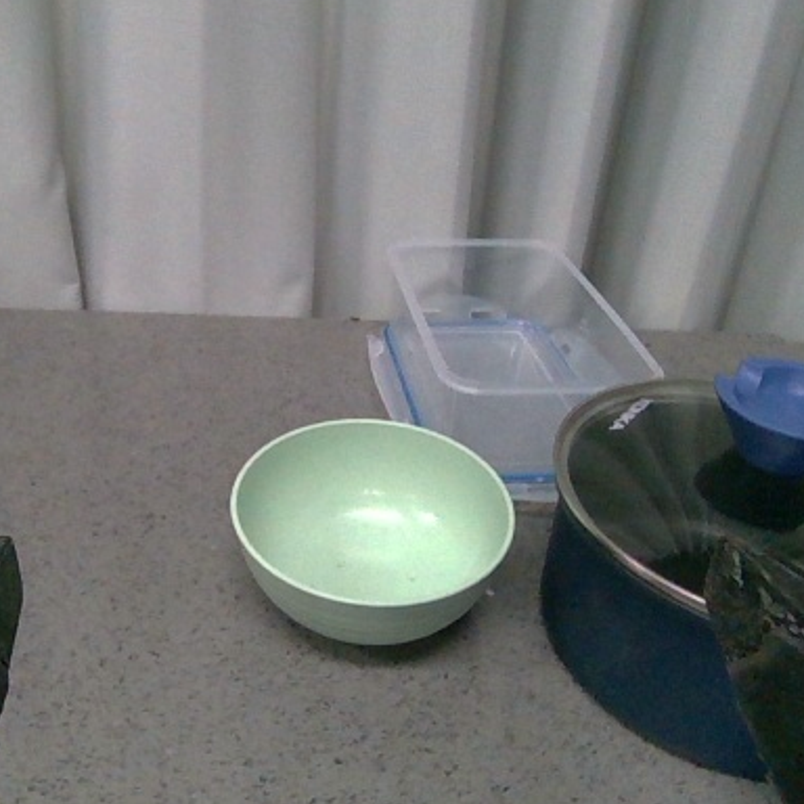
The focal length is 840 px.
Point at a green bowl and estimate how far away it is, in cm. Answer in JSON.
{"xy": [373, 526], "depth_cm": 45.2}
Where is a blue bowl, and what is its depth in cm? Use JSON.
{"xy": [792, 413], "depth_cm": 33.0}
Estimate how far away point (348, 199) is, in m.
0.66
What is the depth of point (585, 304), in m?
0.59
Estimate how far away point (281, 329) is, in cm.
66.9
